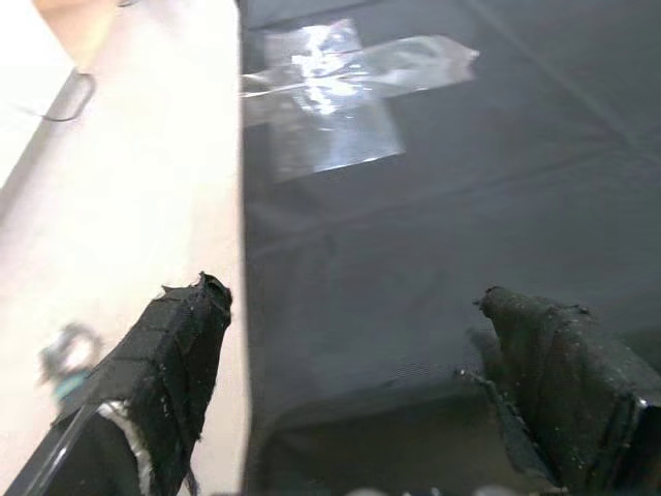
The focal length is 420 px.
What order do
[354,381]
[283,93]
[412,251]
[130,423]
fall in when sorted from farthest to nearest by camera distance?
[283,93] → [412,251] → [354,381] → [130,423]

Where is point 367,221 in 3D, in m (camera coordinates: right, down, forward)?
(0.018, -0.013, 0.213)

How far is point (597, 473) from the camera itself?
0.065 metres

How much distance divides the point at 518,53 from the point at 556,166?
128 mm

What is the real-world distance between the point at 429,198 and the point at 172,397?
0.568ft

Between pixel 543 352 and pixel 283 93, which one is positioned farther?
pixel 283 93

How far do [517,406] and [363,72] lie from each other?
0.278 meters

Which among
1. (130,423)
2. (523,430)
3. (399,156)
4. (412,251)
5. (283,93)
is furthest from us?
(283,93)

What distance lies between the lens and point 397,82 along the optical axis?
0.973ft

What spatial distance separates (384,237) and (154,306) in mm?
137

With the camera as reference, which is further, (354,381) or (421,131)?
(421,131)

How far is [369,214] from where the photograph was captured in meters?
0.216

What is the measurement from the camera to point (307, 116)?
28.4 cm

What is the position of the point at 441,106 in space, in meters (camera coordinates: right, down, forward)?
(0.071, -0.090, 0.269)

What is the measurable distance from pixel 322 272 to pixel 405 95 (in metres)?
0.154

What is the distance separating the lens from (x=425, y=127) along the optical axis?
0.845 feet

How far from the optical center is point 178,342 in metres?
0.073

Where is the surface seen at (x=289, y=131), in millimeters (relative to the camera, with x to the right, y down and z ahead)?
(-28, -76, 276)

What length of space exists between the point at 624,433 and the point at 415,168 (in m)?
0.188

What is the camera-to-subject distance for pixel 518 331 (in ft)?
0.288

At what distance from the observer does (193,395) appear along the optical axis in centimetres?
7.9

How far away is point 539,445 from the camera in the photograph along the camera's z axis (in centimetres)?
7.9

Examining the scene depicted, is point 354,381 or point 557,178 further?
point 557,178
